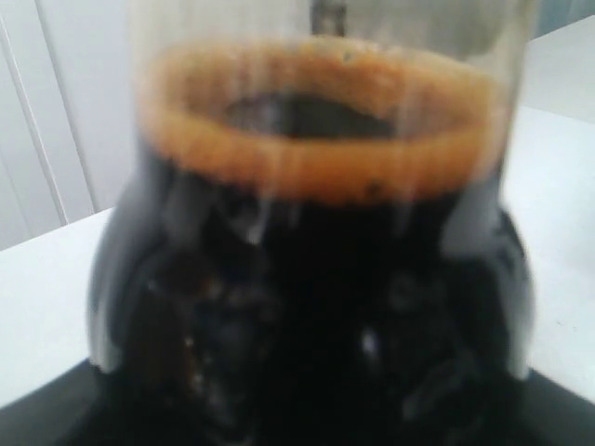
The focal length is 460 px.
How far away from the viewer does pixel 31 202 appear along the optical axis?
850 mm

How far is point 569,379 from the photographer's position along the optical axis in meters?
0.310

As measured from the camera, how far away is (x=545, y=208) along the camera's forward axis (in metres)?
0.487

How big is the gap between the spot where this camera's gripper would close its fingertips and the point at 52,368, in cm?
29.1

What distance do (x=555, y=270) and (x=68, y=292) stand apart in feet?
1.393

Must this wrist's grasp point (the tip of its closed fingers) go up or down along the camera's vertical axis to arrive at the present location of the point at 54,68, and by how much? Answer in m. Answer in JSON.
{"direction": "up", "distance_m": 0.259}

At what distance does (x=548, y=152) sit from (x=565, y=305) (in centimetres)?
29.2

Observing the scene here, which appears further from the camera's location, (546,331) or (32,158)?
(32,158)

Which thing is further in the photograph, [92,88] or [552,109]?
[92,88]

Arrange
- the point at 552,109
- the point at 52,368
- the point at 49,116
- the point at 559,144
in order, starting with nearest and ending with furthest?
the point at 52,368, the point at 559,144, the point at 552,109, the point at 49,116

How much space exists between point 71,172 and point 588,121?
87.9 centimetres

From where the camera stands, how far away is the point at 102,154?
905 mm

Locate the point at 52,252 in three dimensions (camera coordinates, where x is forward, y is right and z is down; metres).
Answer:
(0.448, -0.236, 0.048)

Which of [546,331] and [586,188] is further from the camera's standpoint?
[586,188]

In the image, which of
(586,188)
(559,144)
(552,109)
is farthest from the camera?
(552,109)

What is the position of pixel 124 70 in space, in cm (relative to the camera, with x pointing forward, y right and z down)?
(86.7, -32.3, -24.9)

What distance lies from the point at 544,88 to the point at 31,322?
83.4 centimetres

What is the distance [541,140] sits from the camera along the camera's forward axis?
63.0 centimetres

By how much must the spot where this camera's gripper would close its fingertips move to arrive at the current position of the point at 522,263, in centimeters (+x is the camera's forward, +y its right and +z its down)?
(29.4, 20.2, 2.3)

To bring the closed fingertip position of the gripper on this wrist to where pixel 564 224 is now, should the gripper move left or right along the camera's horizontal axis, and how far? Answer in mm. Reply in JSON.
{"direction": "right", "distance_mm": 267}

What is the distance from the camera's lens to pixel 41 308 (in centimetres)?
38.4

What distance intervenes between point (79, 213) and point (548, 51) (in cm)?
106.4

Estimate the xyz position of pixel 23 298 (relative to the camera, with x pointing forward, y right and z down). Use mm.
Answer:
(394, -232, 82)

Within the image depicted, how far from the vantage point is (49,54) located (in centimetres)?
76.9

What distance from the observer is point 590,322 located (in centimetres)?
35.2

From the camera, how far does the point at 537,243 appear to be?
1.434 feet

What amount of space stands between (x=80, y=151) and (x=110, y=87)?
133 mm
